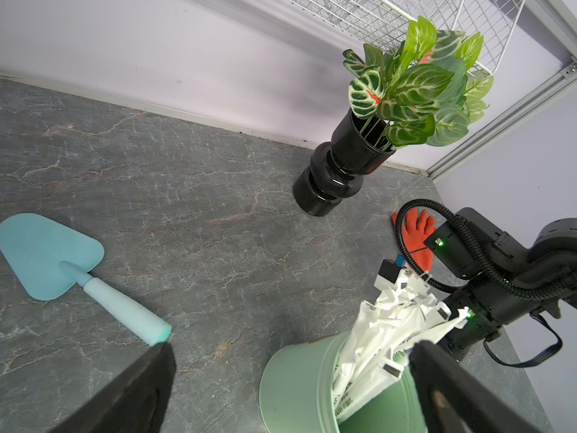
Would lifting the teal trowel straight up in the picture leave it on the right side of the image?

no

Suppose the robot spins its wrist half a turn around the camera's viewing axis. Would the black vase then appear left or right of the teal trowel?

left

